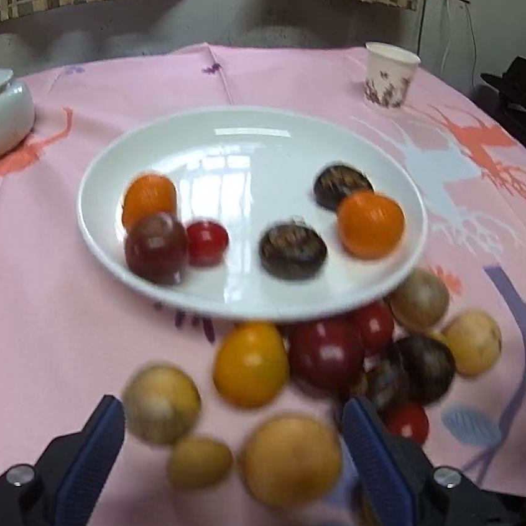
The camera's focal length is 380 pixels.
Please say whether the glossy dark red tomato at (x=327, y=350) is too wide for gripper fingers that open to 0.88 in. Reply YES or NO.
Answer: YES
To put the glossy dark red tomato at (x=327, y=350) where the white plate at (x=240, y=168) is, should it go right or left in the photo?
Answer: left
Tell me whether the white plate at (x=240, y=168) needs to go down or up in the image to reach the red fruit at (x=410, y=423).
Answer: down
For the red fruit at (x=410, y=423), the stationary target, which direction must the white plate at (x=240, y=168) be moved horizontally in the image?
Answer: right
